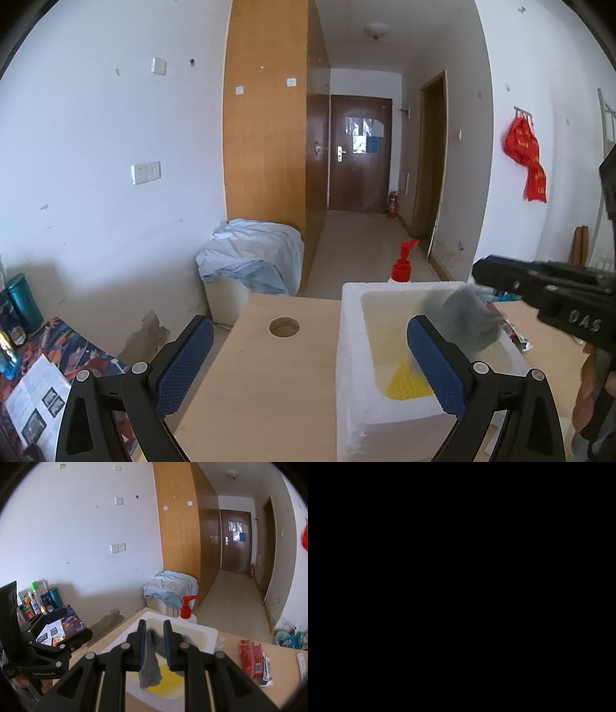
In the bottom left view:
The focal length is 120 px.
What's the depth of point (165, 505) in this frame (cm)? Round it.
127 centimetres.
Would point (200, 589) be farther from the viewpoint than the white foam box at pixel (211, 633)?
Yes.
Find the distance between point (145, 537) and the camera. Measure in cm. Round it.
135 centimetres.
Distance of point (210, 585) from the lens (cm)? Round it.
226 centimetres.
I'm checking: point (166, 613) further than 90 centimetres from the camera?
Yes.
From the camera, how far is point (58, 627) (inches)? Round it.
18 inches.
